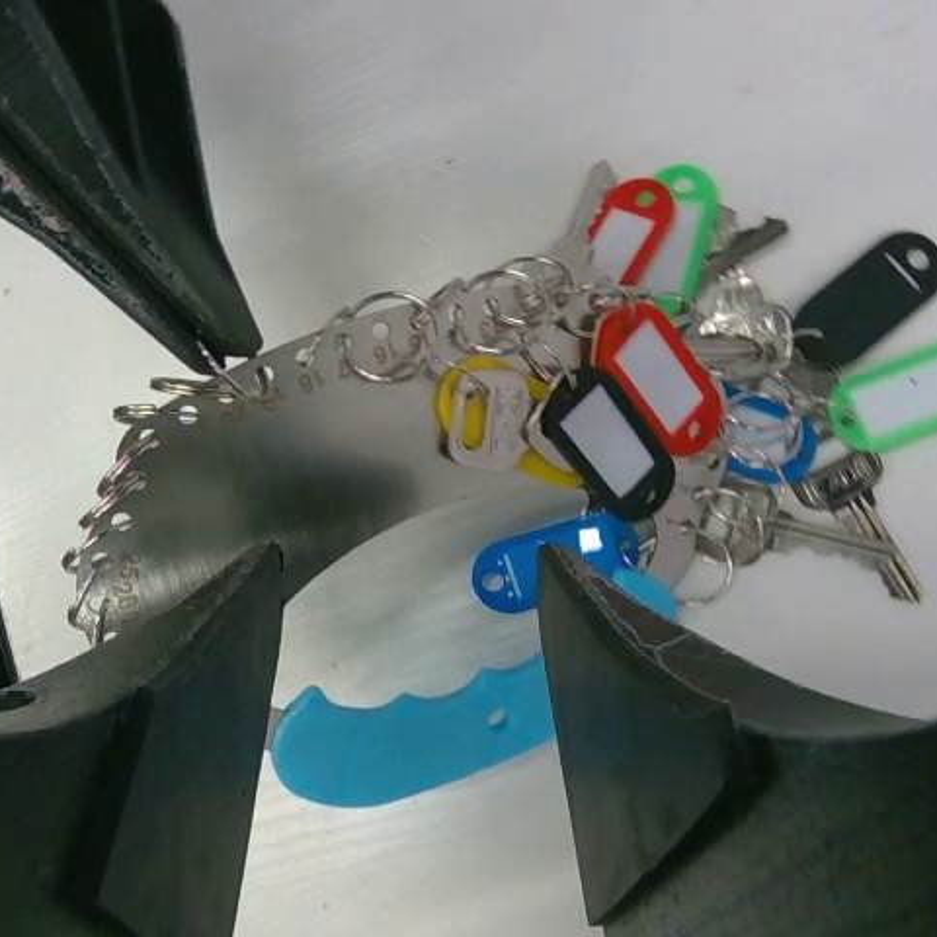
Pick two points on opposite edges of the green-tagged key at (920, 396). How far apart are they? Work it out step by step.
Real span ≈ 2.3 cm
Endpoints: (906, 357), (934, 434)
Span in the image = √((934 - 906)² + (434 - 357)²) = 82 px
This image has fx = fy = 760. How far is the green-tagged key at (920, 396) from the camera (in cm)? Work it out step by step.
Depth = focal length · real span / span in the image = 760 · 2.3 / 82 = 21.3 cm
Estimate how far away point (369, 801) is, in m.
0.19
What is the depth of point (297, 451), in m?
0.17
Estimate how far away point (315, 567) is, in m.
0.17
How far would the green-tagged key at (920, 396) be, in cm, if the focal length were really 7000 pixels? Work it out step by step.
Depth = focal length · real span / span in the image = 7000 · 2.3 / 82 = 196.3 cm
